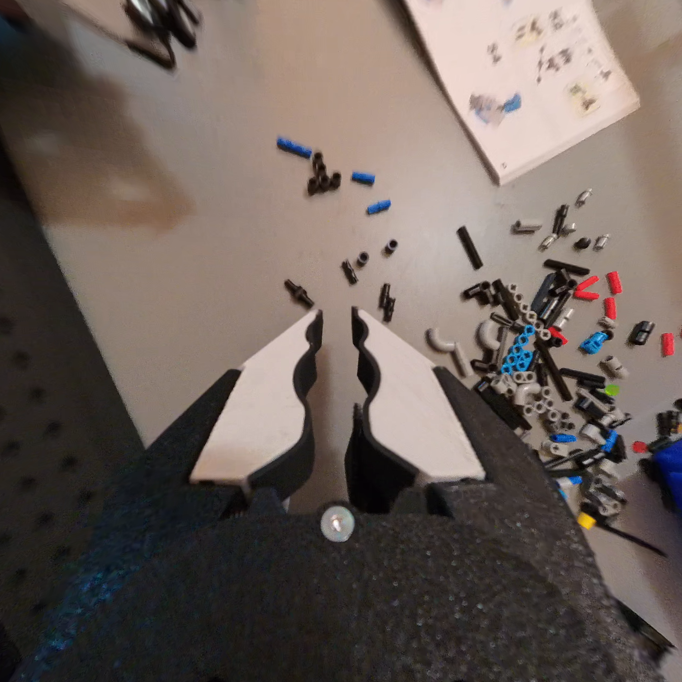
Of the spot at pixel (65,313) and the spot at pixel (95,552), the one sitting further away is the spot at pixel (65,313).
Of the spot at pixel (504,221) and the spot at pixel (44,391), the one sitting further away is the spot at pixel (504,221).
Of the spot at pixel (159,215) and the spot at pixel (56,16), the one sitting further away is the spot at pixel (159,215).
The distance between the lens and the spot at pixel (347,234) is 20 centimetres.
